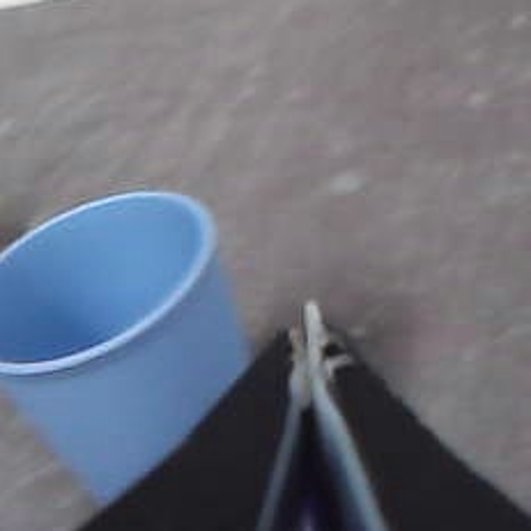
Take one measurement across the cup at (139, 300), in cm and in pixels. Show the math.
Physical size: about 7.7 cm
Opposite edges: (22, 412), (214, 230)
Apparent size = sqrt((214 - 22)^2 + (412 - 230)^2) = 265 px
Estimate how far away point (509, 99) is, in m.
0.534
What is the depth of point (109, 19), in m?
0.802
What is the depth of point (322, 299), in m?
0.447
